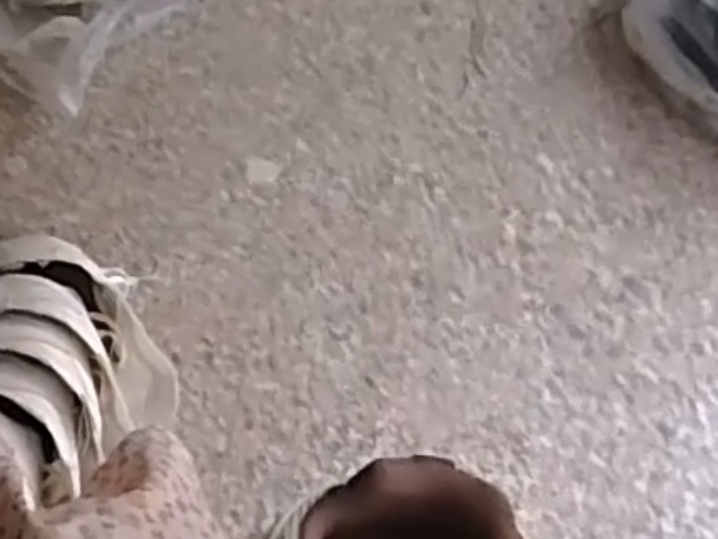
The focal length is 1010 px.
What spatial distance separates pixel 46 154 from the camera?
3.236 ft

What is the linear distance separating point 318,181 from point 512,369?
25.8 cm

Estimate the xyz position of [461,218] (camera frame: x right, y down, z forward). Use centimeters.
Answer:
(9.1, -5.1, 102.2)

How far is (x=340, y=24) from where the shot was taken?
1.119 metres

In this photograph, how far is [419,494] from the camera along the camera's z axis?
39.8cm

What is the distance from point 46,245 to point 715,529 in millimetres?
602

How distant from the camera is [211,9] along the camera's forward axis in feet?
3.658

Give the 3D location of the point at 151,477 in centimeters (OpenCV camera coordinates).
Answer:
(-9.8, 9.7, 46.4)

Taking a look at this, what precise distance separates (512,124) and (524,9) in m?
0.169

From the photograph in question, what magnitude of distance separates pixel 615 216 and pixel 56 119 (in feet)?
1.849

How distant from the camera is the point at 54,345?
766 mm

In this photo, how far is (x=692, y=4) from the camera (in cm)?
107.8

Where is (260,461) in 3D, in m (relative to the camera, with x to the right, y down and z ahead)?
(-0.087, 0.160, 0.853)

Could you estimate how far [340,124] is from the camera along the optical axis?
1.048 m

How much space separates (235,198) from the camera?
999 millimetres

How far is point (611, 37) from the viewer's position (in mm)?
1161
